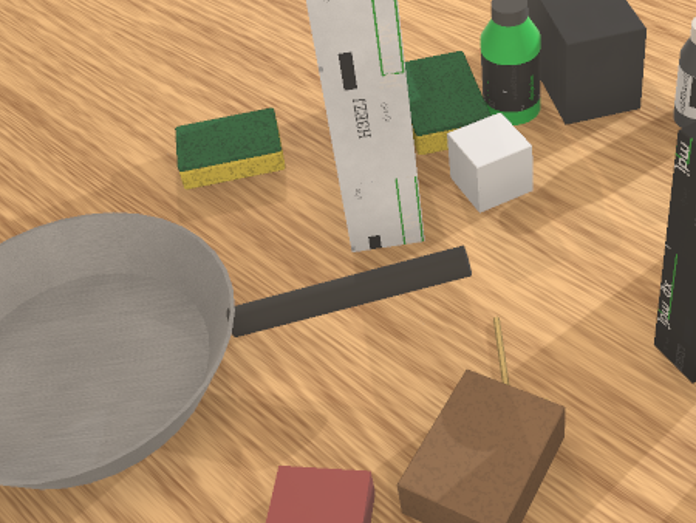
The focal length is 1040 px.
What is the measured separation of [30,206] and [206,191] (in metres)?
0.155

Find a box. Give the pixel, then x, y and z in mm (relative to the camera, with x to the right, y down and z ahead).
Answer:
[353, 14], at (3, -159, 661)

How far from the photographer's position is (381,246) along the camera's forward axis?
81.7 centimetres

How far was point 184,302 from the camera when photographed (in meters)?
0.801

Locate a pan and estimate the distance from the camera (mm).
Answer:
[92,345], 784 mm

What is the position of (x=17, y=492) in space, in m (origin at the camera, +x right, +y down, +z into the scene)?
(-0.219, 0.153, 0.710)

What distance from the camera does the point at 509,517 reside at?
61.4 cm

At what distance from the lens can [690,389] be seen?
0.694 m

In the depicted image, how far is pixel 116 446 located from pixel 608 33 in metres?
0.495

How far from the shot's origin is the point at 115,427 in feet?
2.396

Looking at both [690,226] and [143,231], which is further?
[143,231]

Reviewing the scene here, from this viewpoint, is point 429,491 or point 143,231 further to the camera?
point 143,231

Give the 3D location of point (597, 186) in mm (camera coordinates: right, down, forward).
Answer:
(202, -61, 835)

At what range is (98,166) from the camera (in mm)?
934

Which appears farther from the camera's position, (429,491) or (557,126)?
(557,126)

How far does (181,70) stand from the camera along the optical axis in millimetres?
1019

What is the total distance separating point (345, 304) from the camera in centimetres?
71.9

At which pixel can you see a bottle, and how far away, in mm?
(511, 61), 849 mm

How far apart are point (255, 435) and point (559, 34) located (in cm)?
40.6

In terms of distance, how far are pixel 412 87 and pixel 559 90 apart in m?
0.128
